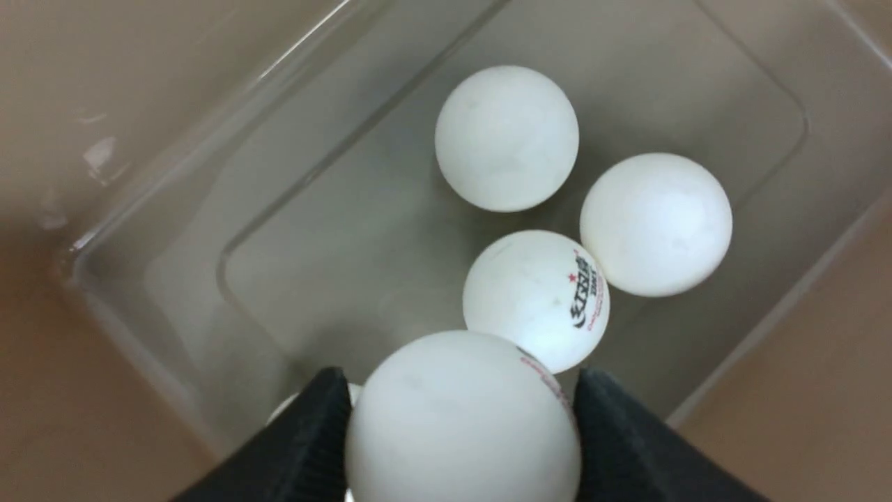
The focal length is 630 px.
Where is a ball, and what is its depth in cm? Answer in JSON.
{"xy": [506, 134], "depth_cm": 15.1}
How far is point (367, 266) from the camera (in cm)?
18.4
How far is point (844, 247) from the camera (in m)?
0.19
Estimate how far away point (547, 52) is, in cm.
19.4
